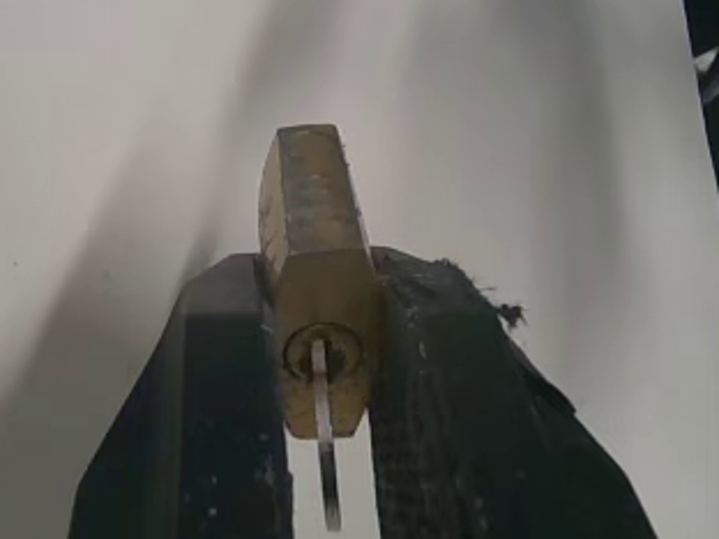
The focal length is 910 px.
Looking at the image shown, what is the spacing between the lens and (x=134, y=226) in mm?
135

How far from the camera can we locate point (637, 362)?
0.206 m

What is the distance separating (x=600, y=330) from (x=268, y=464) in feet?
0.488

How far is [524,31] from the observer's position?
10.16 inches

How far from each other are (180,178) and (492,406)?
0.288 feet

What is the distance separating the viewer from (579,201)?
22.6 cm

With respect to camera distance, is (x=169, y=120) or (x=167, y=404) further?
(x=169, y=120)

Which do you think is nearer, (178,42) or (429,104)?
(178,42)

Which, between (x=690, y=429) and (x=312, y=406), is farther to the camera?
(x=690, y=429)

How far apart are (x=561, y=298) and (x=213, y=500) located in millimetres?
147

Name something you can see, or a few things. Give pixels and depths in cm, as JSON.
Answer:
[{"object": "thin silvery strip", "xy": [323, 448], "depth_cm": 9.0}]

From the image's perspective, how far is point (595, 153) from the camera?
0.246 meters

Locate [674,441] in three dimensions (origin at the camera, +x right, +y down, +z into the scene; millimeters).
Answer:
(65, 35, 201)

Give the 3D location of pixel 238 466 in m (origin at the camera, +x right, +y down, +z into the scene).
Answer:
(-0.009, 0.014, 0.065)

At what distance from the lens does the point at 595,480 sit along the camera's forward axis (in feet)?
0.231

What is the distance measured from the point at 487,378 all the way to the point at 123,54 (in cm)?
10.3

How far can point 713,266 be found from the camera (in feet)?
0.838

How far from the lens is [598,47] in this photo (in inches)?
11.23
